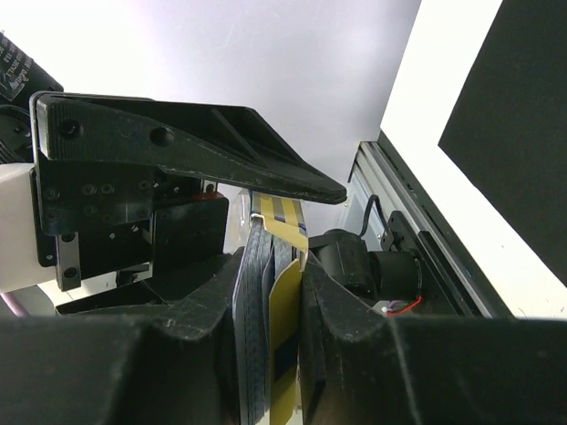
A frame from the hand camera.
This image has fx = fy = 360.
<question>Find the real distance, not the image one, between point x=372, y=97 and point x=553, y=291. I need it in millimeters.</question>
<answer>428</answer>
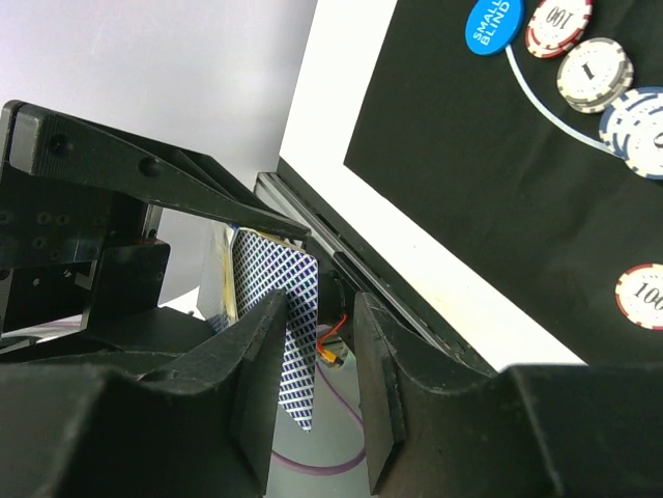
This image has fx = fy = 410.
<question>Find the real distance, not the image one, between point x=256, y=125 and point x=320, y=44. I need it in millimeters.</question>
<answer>170</answer>
